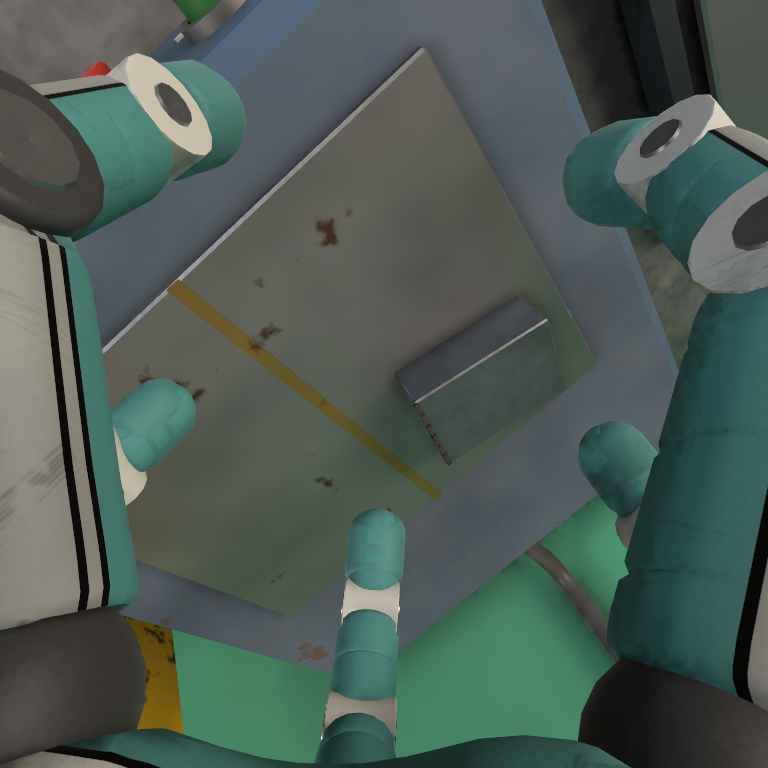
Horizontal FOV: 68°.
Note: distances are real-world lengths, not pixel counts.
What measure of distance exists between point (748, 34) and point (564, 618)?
1.688 ft

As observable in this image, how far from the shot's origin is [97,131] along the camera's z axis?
0.07 m

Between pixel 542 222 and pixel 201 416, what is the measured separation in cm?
17.4

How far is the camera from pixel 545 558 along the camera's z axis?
0.56 m

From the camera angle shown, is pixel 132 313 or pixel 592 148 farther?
pixel 132 313

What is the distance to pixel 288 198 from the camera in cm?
20.2

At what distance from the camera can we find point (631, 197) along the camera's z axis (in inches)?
3.53

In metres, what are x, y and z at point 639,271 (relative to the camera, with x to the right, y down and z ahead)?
(0.140, -0.062, 0.311)

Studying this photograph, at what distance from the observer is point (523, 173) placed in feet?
0.78

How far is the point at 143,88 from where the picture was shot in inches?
3.13

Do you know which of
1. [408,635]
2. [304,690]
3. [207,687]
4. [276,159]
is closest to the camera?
[276,159]

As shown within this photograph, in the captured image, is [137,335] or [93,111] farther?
[137,335]

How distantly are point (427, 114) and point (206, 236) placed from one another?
91 millimetres

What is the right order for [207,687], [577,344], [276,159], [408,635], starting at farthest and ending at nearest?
[207,687], [408,635], [577,344], [276,159]

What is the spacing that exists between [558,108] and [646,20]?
143mm

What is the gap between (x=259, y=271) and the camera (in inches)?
8.41

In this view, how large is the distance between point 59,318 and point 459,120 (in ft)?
0.63

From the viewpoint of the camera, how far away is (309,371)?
0.25 meters

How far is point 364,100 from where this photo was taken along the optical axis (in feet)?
0.64

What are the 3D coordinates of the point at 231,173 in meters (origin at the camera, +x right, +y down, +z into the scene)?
(-0.052, -0.072, 0.195)

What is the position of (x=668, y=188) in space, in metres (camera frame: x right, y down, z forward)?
(0.038, -0.026, 0.076)

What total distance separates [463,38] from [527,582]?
22.16 inches

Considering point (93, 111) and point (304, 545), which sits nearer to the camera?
point (93, 111)
